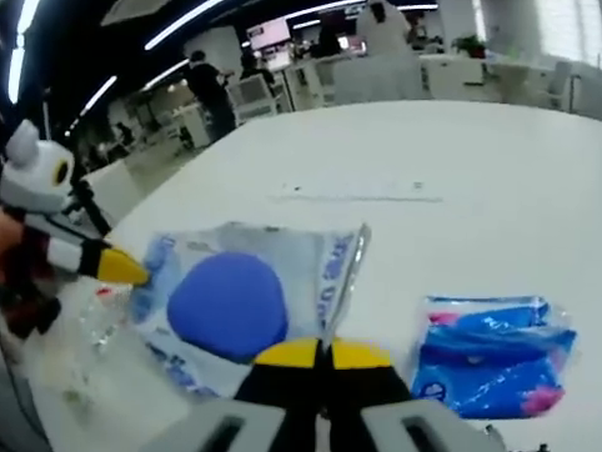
Input: distance from camera to the surface at [476, 249]?
Output: The range from the camera to the surface at [476, 249] is 0.240 m.
Input: How much more remote from the camera is the surface at [160, 98] than the surface at [477, 229]?
Output: The front-to-back separation from the surface at [477, 229] back to the surface at [160, 98] is 4.397 m.
Input: Estimate how far from the lens the surface at [488, 219] is.
Output: The surface at [488, 219] has a depth from the camera of 0.266 m.
Input: which of the surface at [237, 370] and the surface at [538, 165] does the camera see from farther away
Output: Of the surface at [237, 370] and the surface at [538, 165], the one farther from the camera is the surface at [538, 165].
